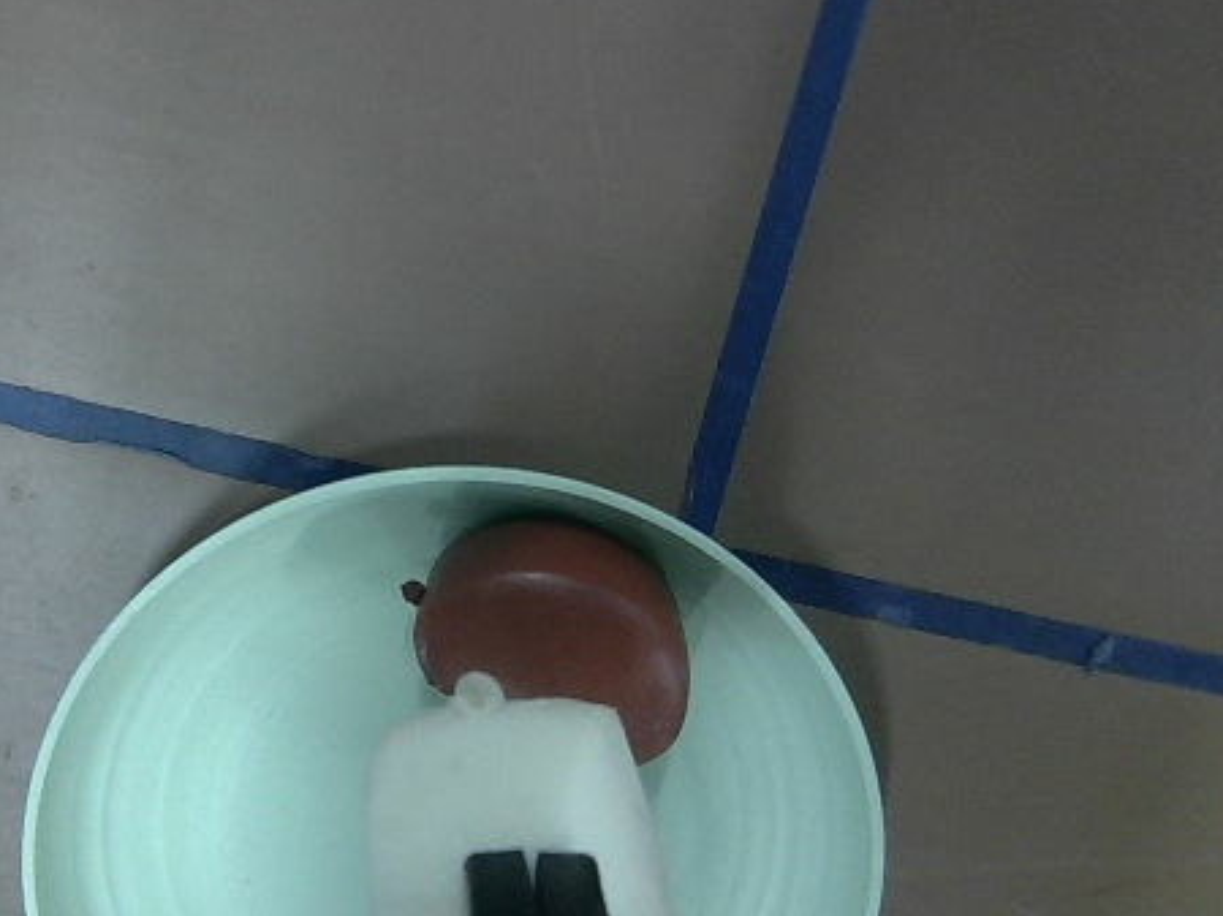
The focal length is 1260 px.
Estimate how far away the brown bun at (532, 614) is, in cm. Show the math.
Real size: about 5.7 cm
Endpoints: (431, 579), (688, 669)
Size in the image = sqrt((688 - 431)^2 + (669 - 579)^2) = 272 px
Distance from the camera = focal length * real size / size in the image = 1260 * 5.7 / 272 = 26.4 cm
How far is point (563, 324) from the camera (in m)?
0.289
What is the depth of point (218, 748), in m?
0.305
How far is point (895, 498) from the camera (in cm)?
30.0
